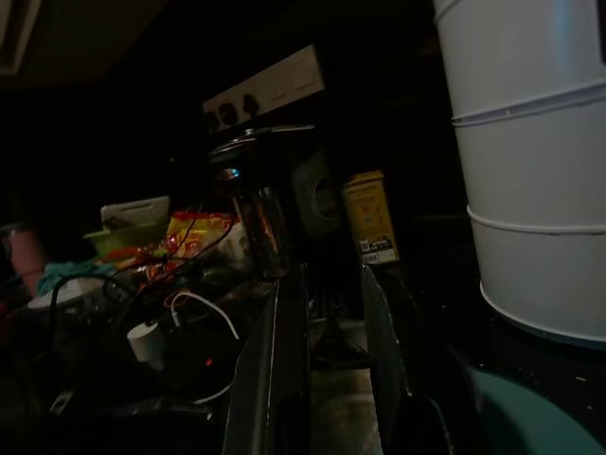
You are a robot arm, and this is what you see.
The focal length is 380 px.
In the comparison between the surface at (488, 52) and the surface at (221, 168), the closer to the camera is the surface at (488, 52).
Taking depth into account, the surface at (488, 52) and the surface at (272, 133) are 0.315m apart.
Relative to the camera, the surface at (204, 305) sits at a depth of 0.633m.
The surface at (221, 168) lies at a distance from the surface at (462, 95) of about 0.325m.
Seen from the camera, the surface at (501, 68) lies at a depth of 0.304m.
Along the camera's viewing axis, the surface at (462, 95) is 0.342m out.
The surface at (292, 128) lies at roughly 0.572m from the camera.
